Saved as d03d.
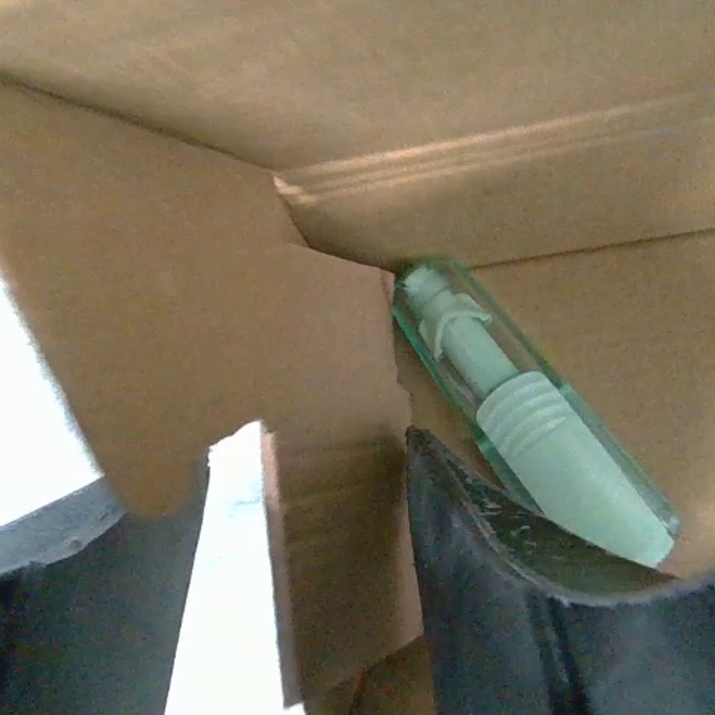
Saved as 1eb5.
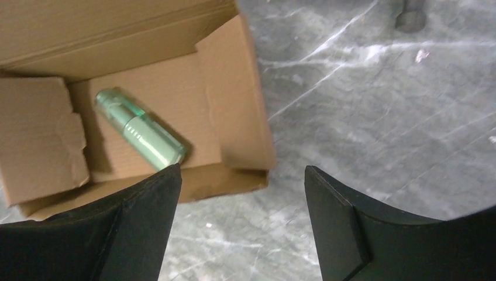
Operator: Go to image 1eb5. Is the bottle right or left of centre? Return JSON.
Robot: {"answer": "left"}
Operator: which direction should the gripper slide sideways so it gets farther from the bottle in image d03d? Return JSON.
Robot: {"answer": "left"}
